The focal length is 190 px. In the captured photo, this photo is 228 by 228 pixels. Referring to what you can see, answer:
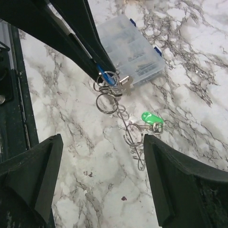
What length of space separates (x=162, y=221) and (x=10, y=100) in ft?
1.62

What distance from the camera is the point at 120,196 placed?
0.35 metres

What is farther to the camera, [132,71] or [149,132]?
[132,71]

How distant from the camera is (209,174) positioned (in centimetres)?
7.0

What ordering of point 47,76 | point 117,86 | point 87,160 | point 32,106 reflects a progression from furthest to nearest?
point 47,76
point 32,106
point 87,160
point 117,86

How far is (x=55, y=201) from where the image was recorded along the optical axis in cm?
36.2

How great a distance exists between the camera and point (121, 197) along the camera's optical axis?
347 mm

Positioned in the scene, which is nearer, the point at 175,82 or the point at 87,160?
the point at 87,160

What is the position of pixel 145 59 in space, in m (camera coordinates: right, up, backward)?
(0.073, 0.126, -0.435)

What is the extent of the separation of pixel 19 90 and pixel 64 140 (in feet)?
0.70

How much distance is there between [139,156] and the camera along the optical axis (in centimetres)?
37.3

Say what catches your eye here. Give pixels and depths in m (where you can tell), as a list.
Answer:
- big grey keyring (134, 135)
- clear compartment box (131, 45)
- green-headed key (151, 118): 0.403 m

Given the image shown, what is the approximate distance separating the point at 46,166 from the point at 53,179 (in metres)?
0.02

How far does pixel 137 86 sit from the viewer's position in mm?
441

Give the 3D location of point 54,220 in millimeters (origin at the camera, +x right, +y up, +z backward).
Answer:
(-114, -204, -348)

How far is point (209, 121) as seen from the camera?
38.1cm

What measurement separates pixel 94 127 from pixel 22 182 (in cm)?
33.4

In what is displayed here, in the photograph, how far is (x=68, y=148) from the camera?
1.328ft
